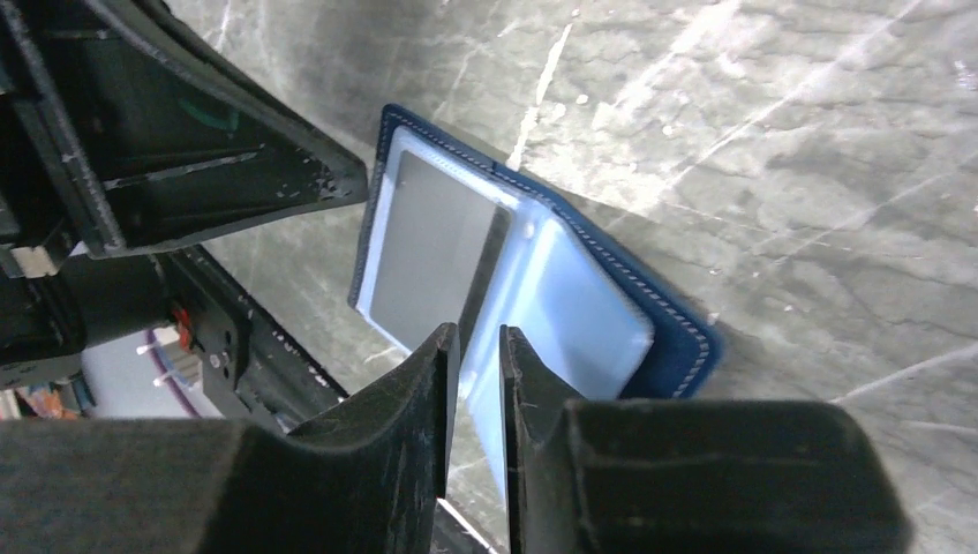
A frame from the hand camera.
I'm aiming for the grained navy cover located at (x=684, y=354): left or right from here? The grained navy cover? right.
